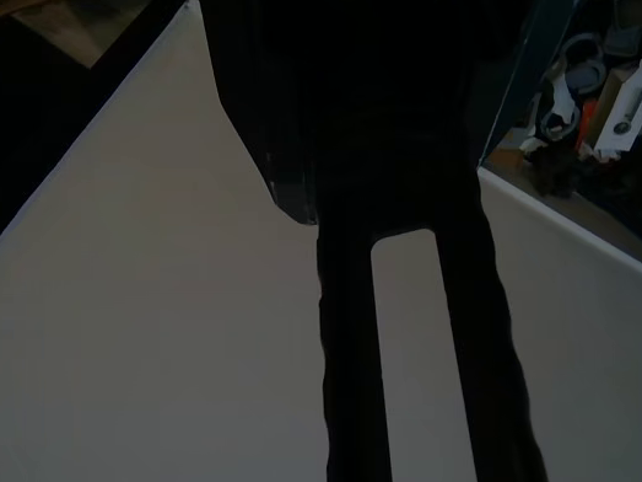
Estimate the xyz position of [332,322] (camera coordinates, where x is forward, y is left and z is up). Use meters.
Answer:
(0.062, -0.001, -0.010)

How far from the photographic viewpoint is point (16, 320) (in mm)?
251

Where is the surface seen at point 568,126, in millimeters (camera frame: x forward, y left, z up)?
(498, -251, 116)

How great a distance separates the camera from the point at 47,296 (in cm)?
26.4

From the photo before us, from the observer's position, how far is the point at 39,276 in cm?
26.8

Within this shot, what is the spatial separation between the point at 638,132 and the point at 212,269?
0.447 metres

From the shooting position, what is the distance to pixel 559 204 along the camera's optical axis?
53.2cm

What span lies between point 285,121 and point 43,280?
9.99 inches

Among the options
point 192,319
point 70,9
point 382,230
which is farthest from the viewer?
point 70,9

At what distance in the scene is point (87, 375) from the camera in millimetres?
254

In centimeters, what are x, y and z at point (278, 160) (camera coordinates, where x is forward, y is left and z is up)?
(7.2, 0.6, 1.2)

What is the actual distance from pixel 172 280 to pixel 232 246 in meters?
0.051

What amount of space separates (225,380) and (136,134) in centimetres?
18.6

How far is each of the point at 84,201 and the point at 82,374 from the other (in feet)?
0.363

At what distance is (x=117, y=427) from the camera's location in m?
0.247

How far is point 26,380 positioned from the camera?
239 millimetres

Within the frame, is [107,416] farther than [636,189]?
No

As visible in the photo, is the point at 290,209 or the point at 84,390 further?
the point at 84,390

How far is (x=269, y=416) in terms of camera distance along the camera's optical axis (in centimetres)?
28.7

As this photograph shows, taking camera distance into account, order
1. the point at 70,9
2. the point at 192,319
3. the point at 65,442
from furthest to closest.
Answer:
the point at 70,9 → the point at 192,319 → the point at 65,442

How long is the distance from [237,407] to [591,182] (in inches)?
17.89

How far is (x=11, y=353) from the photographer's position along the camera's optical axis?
0.795ft

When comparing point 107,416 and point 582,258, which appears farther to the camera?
point 582,258
